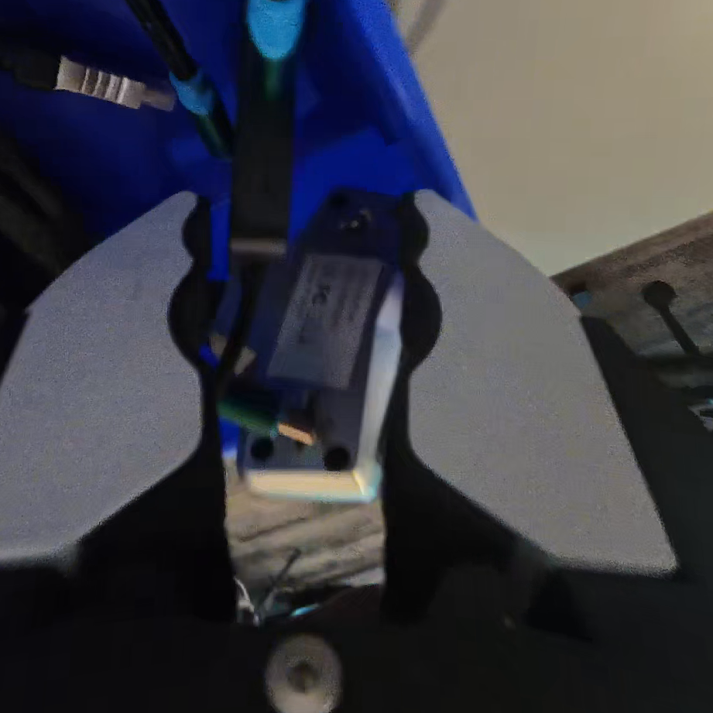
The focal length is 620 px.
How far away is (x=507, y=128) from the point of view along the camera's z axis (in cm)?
24.9

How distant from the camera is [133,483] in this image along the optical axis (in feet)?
0.228

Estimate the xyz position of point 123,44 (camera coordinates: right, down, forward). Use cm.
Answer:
(-7.5, -10.0, 17.9)

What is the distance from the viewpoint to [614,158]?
0.279 m

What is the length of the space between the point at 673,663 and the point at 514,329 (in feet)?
0.142

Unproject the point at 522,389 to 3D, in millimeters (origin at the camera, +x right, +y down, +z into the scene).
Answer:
(21, 3, 84)

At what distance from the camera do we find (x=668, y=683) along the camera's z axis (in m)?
0.061

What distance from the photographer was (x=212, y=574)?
0.583ft

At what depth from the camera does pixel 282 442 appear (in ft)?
0.570

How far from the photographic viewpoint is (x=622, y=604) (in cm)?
6.5

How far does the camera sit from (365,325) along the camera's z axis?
0.179 meters

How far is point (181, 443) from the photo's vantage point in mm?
74

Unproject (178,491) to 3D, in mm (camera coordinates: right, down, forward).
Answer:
(-20, 14, 71)
